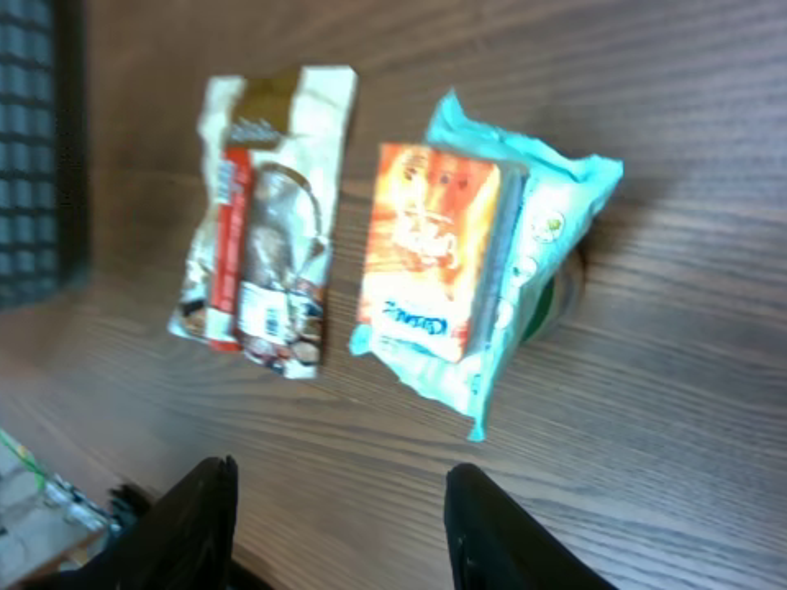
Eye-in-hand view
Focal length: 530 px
1. Longest side of the orange box — how long?
A) 0.072 metres
B) 0.051 metres
A
2. Please tell me the depth of the orange box as seen from the camera.
A) 0.192 metres
B) 0.123 metres
A
